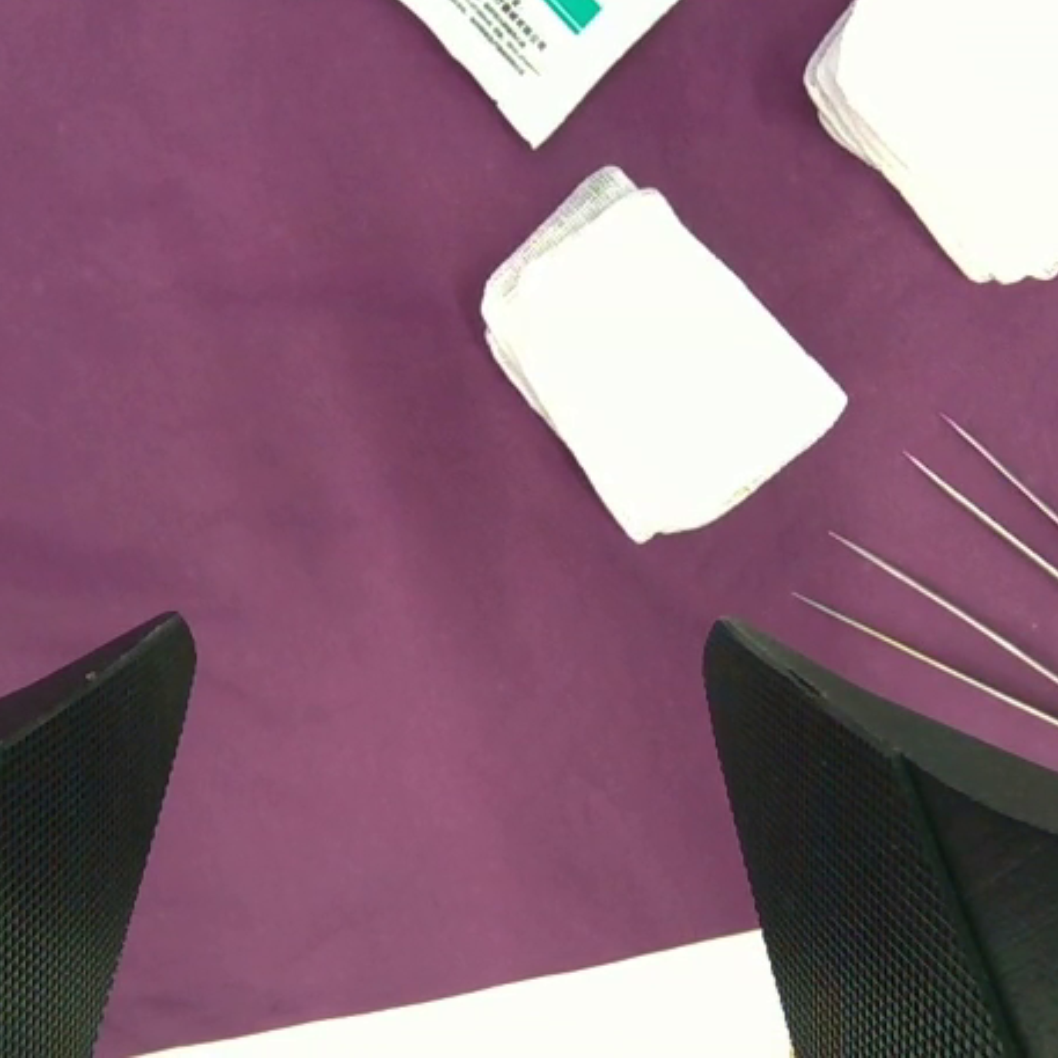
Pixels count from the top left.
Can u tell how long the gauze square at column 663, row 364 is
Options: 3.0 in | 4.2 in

3.0 in

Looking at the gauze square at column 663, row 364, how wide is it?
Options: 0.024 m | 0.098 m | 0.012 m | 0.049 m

0.049 m

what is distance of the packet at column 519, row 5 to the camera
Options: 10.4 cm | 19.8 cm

19.8 cm

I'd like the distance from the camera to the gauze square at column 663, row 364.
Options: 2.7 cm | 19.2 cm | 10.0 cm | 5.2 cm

19.2 cm

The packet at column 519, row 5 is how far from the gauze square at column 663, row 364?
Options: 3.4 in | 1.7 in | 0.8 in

3.4 in

